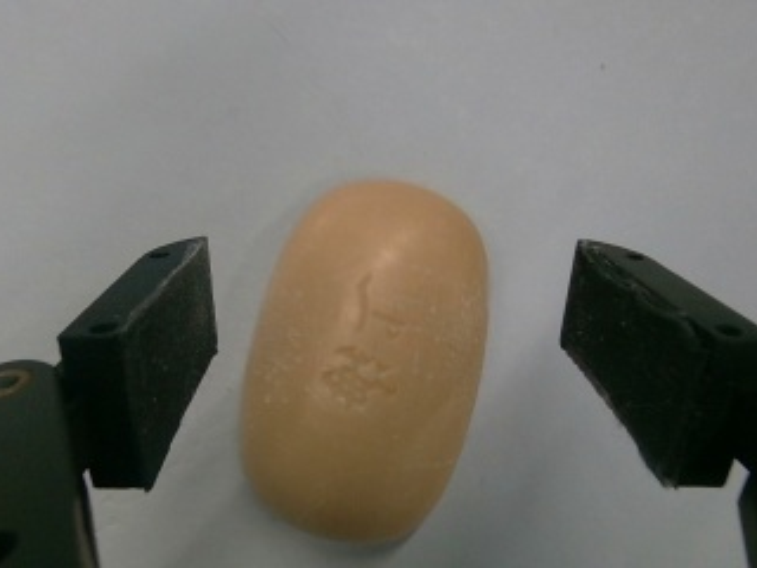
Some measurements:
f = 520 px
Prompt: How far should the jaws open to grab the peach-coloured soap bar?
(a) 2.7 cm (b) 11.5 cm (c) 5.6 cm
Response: c

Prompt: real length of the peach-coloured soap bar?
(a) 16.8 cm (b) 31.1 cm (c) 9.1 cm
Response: c

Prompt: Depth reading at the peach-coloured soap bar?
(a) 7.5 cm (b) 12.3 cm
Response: b

